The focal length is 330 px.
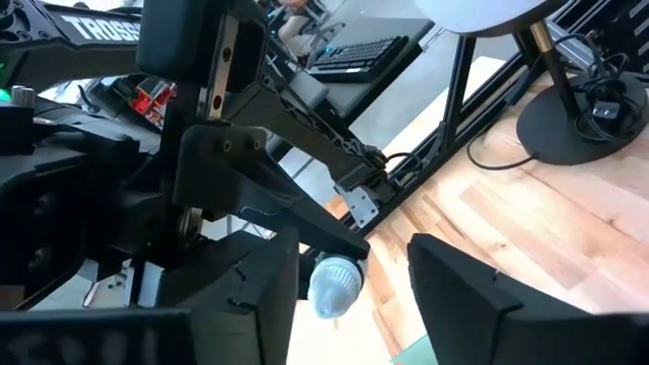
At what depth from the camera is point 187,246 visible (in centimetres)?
15.2

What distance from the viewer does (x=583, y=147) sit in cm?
43.0

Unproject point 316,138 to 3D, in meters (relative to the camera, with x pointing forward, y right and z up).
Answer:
(0.496, -0.016, 0.072)

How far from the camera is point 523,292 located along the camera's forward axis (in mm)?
65

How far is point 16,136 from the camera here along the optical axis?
10.0cm

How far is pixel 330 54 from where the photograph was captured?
216.4 centimetres

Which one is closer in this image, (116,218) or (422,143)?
(116,218)

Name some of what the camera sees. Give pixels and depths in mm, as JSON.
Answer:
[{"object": "pale cap", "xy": [335, 287], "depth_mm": 109}]

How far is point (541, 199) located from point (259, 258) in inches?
19.19

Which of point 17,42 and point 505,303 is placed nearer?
point 505,303

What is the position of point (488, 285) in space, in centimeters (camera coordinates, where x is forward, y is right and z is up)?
(6.8, 3.4, -2.1)

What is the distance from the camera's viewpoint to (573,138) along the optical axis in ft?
1.457

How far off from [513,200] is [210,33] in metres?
0.482

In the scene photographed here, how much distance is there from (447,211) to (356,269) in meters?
0.471

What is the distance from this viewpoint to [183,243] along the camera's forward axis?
15.0 cm

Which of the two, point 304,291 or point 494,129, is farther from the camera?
point 494,129

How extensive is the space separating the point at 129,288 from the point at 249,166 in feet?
0.244

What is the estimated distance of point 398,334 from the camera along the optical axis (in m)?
0.481
